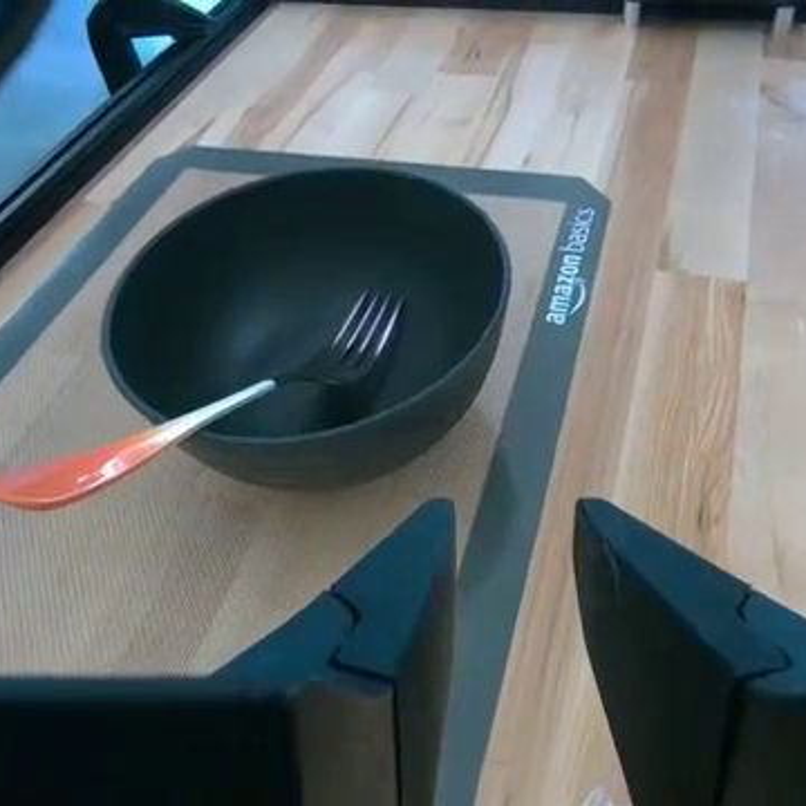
### Are the gripper fingertips closer than 50 centimeters to the bowl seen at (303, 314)?
Yep.

### Are the gripper fingertips closer than 6.4 centimeters to the orange handle?
Nope.

